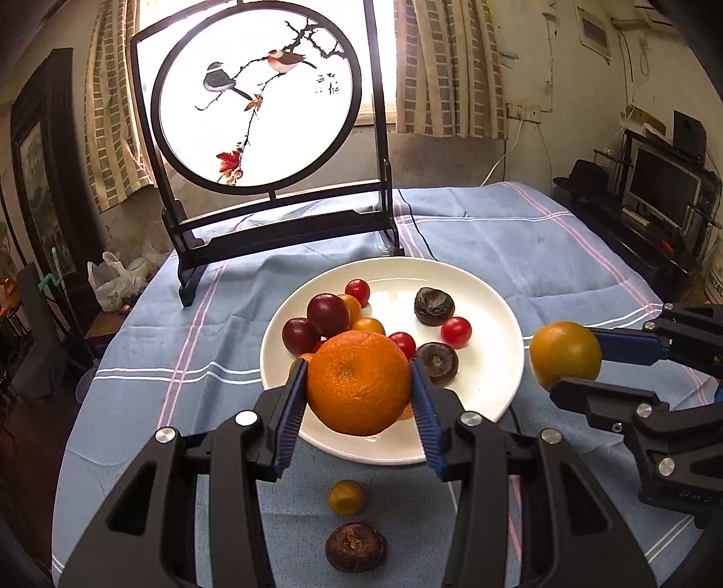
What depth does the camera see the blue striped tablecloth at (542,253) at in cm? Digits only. 38.9
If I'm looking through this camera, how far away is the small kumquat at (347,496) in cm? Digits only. 15.7
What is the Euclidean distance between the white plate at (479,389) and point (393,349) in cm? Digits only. 16.0
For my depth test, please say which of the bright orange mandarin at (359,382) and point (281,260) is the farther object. point (281,260)
